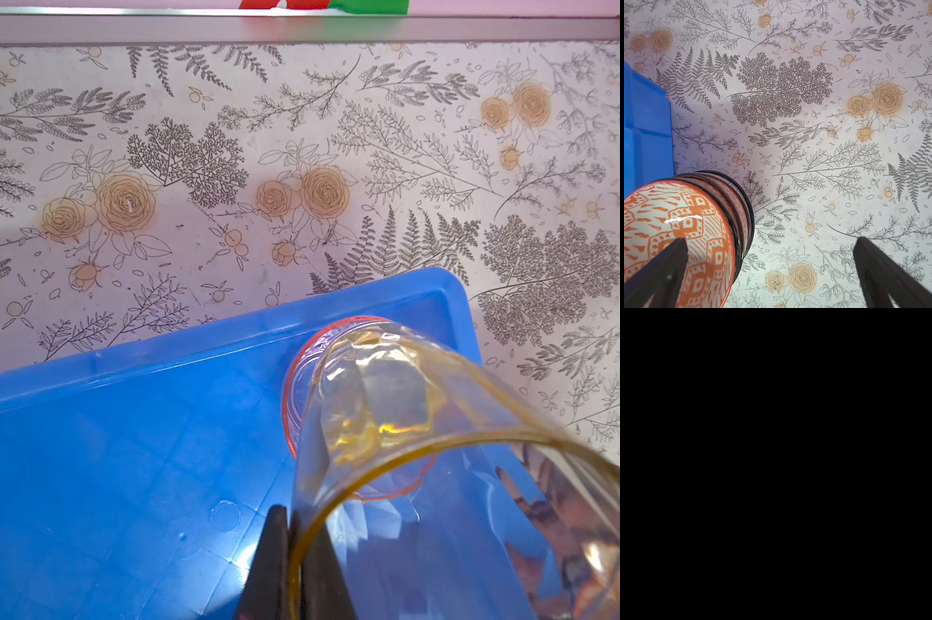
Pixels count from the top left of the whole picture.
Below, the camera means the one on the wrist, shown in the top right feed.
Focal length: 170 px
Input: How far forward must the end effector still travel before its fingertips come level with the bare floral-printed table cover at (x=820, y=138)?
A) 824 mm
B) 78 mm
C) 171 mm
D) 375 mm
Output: C
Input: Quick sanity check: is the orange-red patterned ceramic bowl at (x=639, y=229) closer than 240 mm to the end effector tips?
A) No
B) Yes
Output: B
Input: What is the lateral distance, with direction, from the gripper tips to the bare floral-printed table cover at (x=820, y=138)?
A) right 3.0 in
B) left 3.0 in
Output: A
